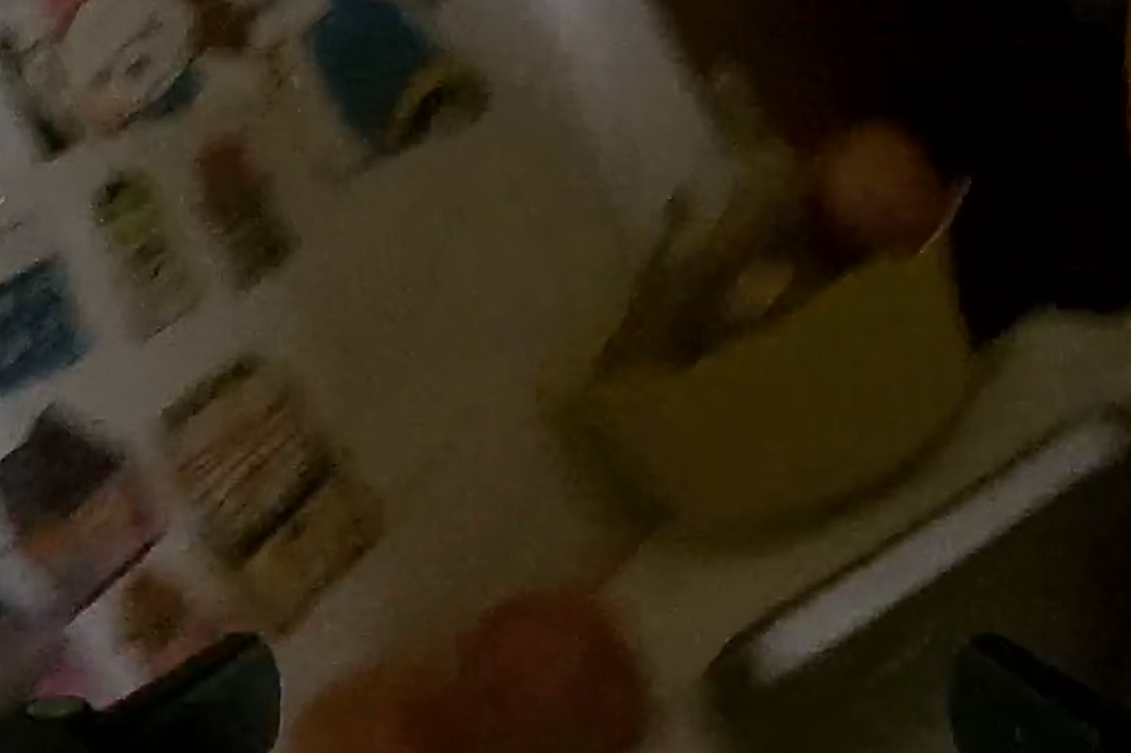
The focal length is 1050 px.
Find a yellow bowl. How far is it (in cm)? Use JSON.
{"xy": [827, 401], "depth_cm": 41.6}
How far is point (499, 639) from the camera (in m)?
0.343
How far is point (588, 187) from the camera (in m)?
0.595
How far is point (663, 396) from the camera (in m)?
0.419
